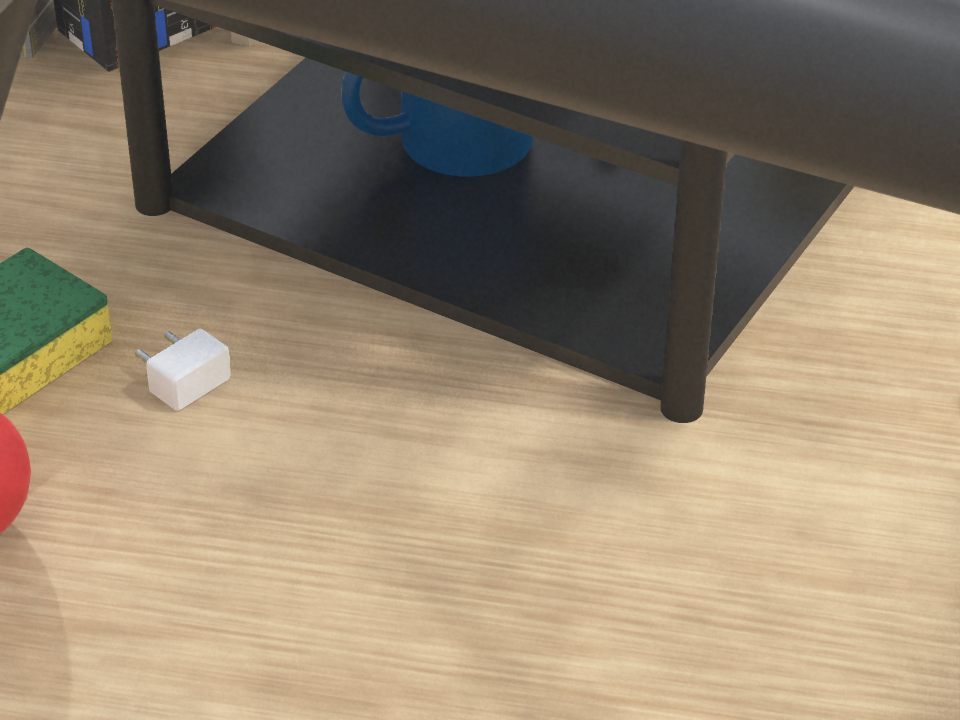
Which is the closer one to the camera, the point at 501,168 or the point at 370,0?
the point at 370,0

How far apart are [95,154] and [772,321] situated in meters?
0.392

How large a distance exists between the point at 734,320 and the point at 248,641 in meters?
0.312

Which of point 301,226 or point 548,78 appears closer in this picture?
point 548,78

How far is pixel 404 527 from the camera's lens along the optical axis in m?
1.078

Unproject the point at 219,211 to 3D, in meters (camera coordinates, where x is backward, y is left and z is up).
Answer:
(-1.241, 0.140, 0.080)

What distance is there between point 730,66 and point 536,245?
59.6 centimetres

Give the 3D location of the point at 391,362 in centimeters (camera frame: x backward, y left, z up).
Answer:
(-116.5, 4.5, -0.1)

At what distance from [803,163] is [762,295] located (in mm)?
539

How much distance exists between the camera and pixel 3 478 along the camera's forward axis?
3.394 ft

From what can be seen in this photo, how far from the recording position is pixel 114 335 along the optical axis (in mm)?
1179

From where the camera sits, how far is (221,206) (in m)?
1.244

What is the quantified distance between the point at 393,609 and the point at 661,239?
28.9 centimetres

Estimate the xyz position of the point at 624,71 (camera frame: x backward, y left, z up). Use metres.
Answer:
(-0.621, -0.039, 0.077)

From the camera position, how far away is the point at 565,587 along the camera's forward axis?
1.050m

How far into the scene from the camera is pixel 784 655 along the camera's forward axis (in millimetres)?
1020

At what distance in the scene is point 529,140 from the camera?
1.280 metres

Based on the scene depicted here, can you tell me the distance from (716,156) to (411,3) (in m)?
0.448

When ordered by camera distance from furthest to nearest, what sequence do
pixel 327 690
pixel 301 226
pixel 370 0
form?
pixel 301 226 → pixel 327 690 → pixel 370 0

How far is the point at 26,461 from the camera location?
1053 mm

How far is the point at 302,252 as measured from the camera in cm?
122.1

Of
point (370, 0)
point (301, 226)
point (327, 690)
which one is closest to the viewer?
point (370, 0)

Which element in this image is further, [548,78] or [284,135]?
[284,135]
